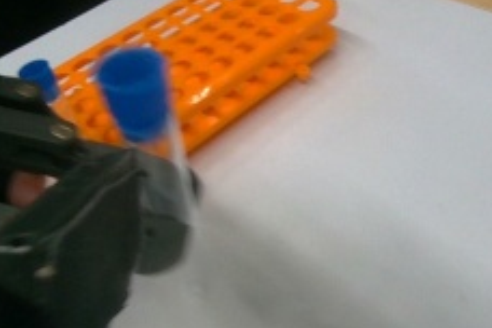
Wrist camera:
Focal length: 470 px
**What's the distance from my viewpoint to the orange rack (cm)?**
35.5cm

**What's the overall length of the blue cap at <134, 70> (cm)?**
2.1cm

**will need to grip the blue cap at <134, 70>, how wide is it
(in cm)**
1.3cm

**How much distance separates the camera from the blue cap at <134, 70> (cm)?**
10.7cm

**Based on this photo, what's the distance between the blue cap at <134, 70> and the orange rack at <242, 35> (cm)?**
25.7cm

